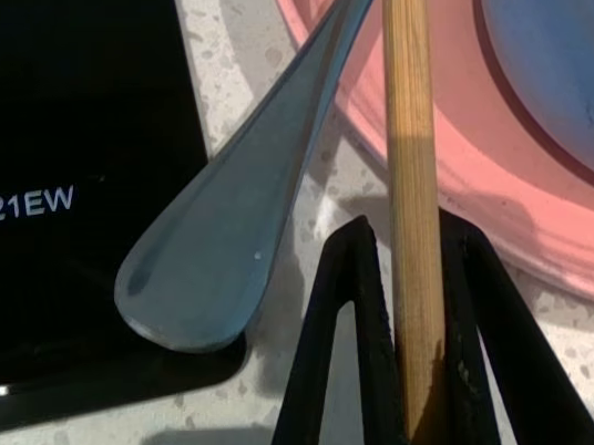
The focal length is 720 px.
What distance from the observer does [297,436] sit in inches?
3.35

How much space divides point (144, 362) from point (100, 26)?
0.076 meters

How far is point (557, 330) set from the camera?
0.159 m

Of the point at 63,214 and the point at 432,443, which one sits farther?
the point at 63,214

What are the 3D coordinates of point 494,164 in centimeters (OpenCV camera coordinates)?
(4.5, -1.3, 16.2)

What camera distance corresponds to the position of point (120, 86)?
160 millimetres

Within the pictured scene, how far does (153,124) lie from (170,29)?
25 millimetres

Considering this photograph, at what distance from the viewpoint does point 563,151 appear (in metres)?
0.166

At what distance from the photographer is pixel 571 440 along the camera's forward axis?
0.080 m

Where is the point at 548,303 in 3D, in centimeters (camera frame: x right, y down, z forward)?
(5.7, 1.9, 16.1)

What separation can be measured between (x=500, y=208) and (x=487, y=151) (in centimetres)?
1.5

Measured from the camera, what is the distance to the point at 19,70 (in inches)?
6.26

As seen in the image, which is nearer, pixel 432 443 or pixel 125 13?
pixel 432 443

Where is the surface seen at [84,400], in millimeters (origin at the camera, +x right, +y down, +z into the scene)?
(-40, 33, 136)

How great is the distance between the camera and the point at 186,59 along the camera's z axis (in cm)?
16.5

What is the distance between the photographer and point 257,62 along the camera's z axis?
172 millimetres

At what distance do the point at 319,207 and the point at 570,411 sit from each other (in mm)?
87

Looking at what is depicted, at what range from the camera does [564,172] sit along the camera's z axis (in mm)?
164

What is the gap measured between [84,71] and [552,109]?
0.099 meters

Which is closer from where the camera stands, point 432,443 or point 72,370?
point 432,443
